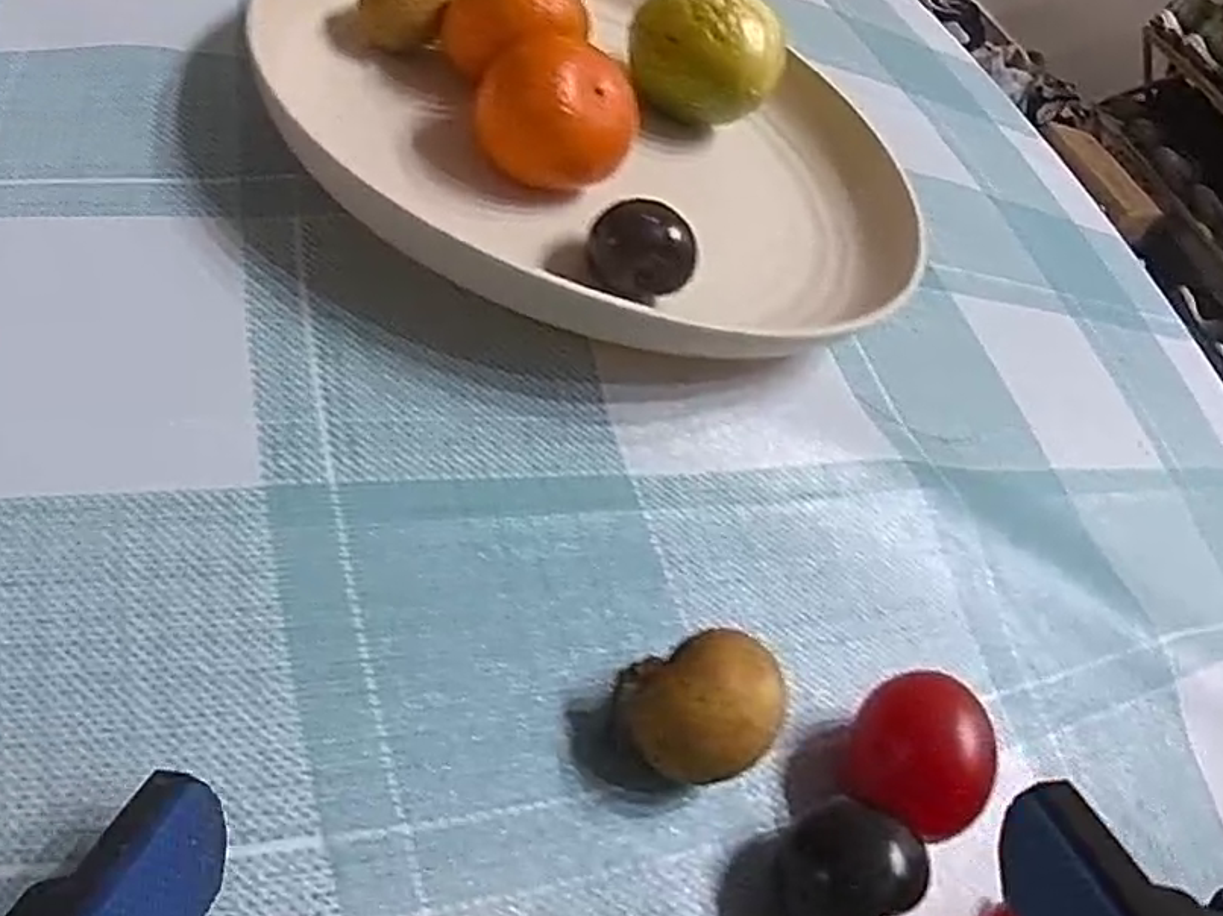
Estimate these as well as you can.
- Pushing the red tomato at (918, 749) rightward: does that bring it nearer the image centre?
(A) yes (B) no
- B
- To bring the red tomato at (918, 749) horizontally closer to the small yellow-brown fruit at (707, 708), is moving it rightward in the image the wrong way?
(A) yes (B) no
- A
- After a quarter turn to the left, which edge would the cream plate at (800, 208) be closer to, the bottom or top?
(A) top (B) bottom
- A
